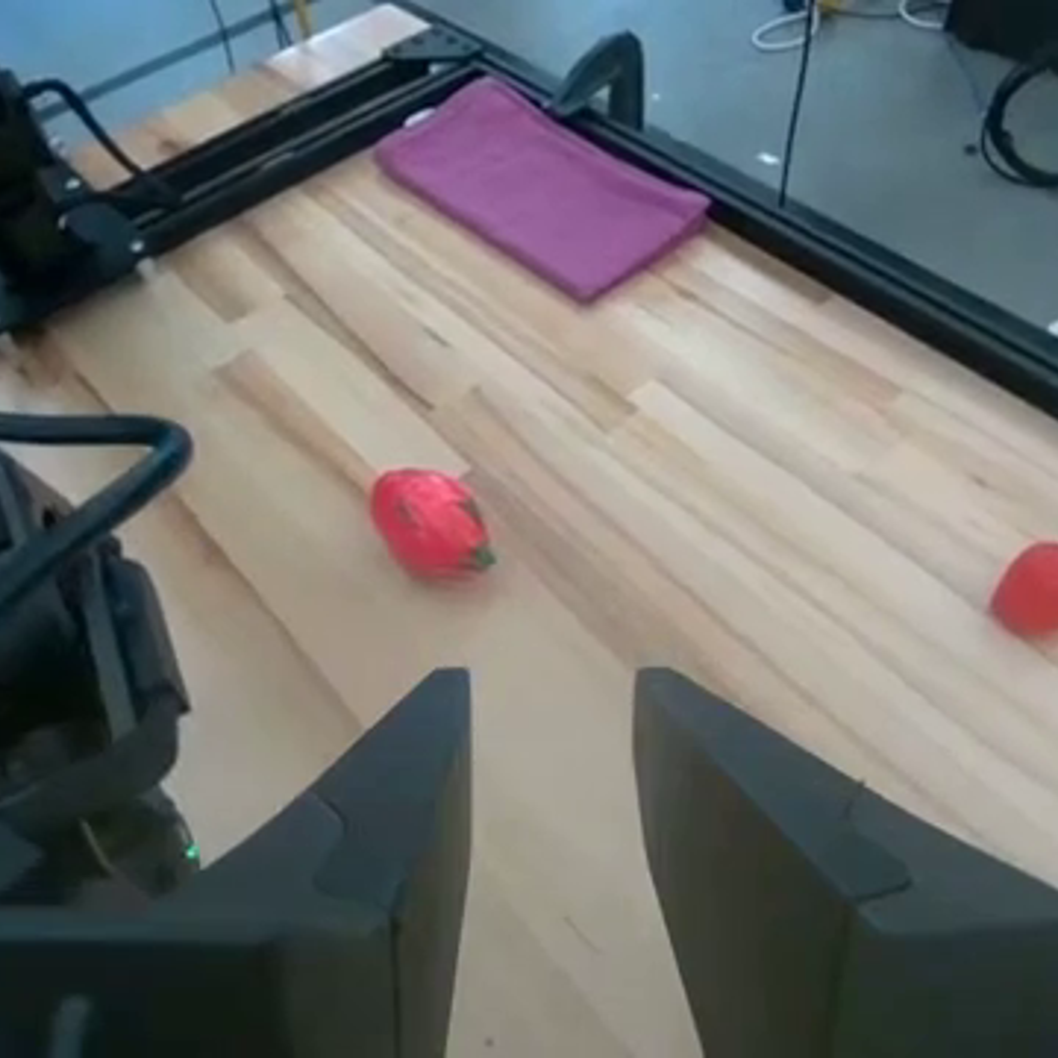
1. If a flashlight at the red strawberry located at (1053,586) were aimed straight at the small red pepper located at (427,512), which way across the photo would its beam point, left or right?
left
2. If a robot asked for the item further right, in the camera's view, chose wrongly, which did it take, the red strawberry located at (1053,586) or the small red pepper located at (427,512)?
the small red pepper
